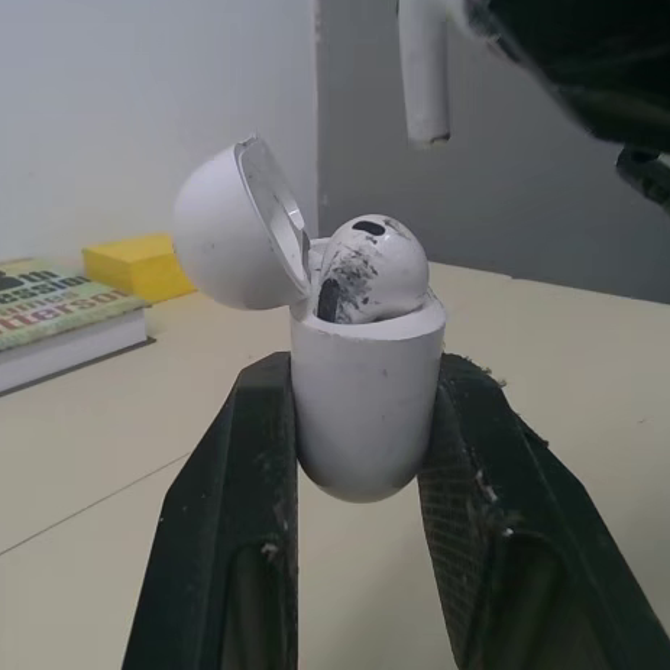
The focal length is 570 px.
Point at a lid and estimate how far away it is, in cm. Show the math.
Position in the image: (240, 236)
Edges: (208, 162), (270, 307)
Size in the image = sqrt((270 - 208)**2 + (307 - 162)**2) = 158 px
Real size ~ 1.9 cm
Distance = focal length * real size / size in the image = 570 * 1.9 / 158 = 6.9 cm
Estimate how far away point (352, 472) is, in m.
0.08
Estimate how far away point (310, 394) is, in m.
0.07
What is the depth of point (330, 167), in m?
0.91
